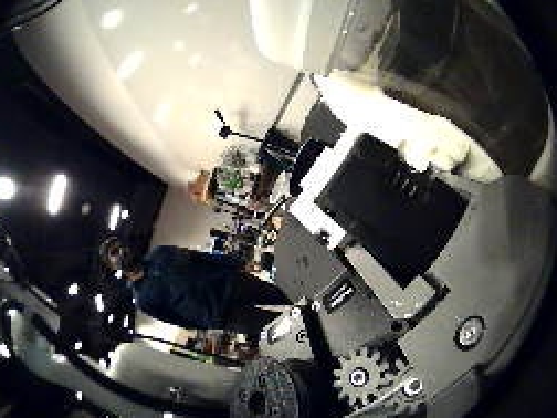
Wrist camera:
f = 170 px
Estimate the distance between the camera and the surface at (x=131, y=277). 0.74 metres.
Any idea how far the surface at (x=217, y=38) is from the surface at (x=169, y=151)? 2.00 metres.
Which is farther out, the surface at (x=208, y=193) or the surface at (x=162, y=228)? The surface at (x=162, y=228).
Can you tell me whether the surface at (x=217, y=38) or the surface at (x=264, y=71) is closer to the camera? The surface at (x=217, y=38).
